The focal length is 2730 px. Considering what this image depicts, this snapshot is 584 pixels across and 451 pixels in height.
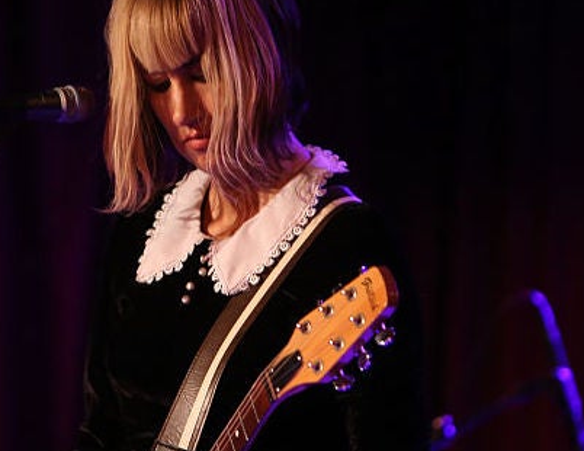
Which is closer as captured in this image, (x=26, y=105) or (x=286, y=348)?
(x=286, y=348)

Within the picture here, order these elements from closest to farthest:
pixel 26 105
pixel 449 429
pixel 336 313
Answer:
pixel 336 313
pixel 26 105
pixel 449 429

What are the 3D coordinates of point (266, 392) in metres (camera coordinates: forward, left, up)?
(3.96, 0.04, -0.24)

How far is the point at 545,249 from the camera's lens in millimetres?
8833

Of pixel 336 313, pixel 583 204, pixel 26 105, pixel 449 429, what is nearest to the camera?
pixel 336 313

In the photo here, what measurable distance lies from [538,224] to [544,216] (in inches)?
1.6

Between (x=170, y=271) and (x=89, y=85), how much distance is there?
4268 mm

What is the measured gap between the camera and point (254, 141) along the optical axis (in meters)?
4.49

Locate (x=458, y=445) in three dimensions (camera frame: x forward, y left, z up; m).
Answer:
(8.99, -0.55, -0.72)

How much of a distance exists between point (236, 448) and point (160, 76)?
0.99 m

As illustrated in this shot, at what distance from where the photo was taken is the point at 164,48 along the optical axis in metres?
4.59

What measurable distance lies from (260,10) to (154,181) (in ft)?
1.92

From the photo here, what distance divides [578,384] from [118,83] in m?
3.89

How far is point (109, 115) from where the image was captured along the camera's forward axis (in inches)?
200

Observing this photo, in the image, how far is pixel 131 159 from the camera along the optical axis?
5034 millimetres

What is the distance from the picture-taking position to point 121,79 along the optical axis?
16.0 feet

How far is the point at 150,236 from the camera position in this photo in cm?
503

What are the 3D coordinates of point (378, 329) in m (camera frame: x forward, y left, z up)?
(3.76, -0.12, -0.14)

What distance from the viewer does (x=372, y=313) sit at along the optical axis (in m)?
3.72

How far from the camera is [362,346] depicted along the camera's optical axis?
12.4 ft

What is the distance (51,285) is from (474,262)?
141 centimetres

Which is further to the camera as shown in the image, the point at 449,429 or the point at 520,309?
the point at 520,309

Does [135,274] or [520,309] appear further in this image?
[520,309]
